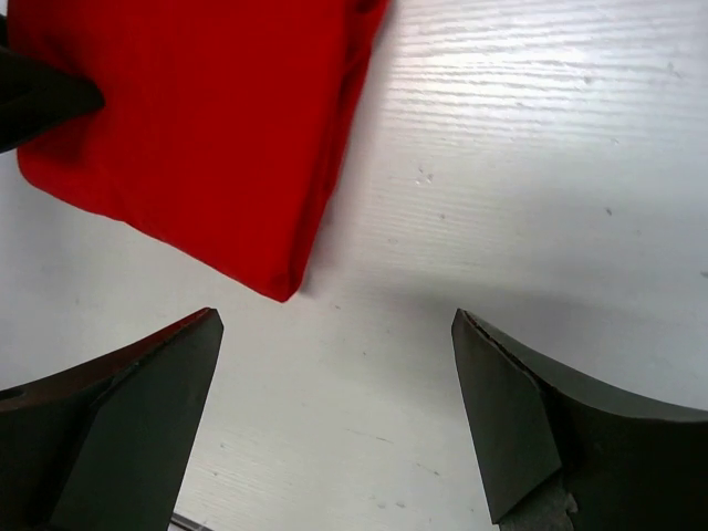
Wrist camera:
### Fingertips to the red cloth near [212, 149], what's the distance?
approximately 16.2 cm

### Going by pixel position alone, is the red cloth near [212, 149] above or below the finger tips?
above

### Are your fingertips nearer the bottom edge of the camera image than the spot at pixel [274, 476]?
no

